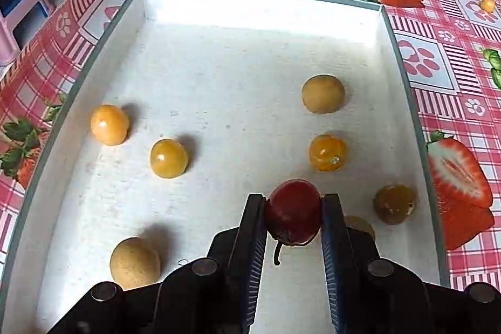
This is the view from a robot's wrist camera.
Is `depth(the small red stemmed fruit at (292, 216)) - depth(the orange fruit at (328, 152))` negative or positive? negative
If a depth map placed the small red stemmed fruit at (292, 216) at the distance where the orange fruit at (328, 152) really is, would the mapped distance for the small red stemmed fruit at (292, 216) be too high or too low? too high
